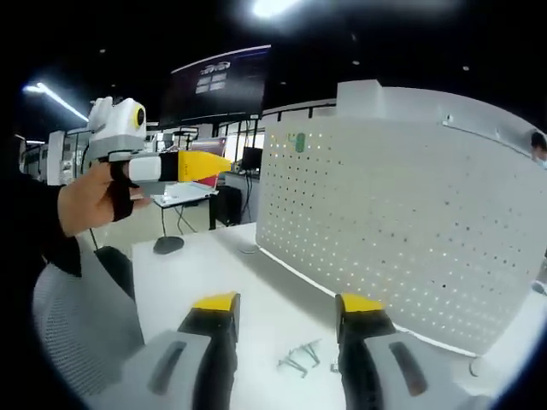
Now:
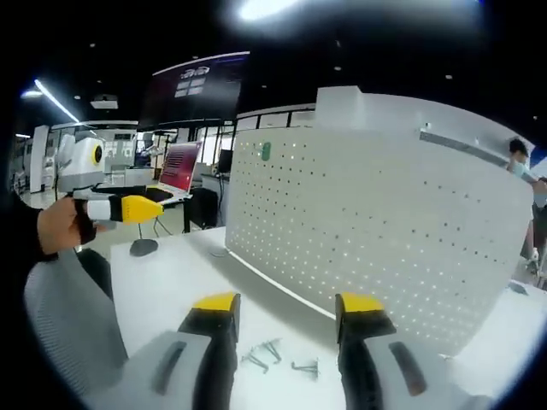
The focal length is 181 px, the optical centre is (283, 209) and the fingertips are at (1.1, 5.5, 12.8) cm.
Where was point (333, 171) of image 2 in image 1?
[361, 161]
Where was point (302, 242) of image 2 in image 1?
[340, 236]
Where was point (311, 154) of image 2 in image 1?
[339, 144]
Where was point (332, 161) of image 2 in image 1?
[359, 151]
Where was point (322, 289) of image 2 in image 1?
[360, 286]
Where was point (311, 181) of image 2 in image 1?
[339, 172]
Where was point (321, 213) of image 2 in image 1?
[351, 204]
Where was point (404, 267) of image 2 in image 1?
[433, 257]
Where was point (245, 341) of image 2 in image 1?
[281, 344]
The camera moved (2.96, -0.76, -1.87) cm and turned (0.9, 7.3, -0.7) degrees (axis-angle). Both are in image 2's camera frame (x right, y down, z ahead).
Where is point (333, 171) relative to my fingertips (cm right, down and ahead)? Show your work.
In image 1: (361, 161)
Lens distortion: too large to triangulate
Depth by eye ~ 30.8 cm
Right of the camera ~ 8.9 cm
Down from the camera ~ -6.8 cm
From the fingertips = (right, down, depth) - fingertips = (8.9, -6.8, 30.8) - (1.1, 5.5, 12.8) = (7.8, -12.3, 18.0) cm
Is that point where the fingertips would close? no
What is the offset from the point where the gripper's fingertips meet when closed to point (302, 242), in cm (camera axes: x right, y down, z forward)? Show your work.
In image 1: (340, 236)
Lens distortion: too large to triangulate
Depth by eye ~ 36.5 cm
Right of the camera = (x - centre x) * depth / focal length = (302 - 283) * 36.5 / 181 = 3.8 cm
Down from the camera = (y - centre y) * depth / focal length = (242 - 209) * 36.5 / 181 = 6.7 cm
From the fingertips = (right, down, depth) - fingertips = (3.8, 6.7, 36.5) - (1.1, 5.5, 12.8) = (2.7, 1.2, 23.7) cm
Is that point where the fingertips would close? no
